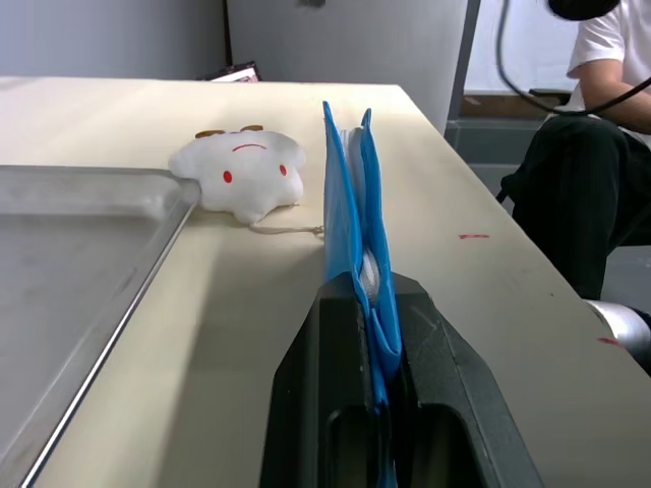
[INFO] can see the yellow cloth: no
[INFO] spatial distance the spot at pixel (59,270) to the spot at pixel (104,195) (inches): 3
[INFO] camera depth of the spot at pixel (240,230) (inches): 10
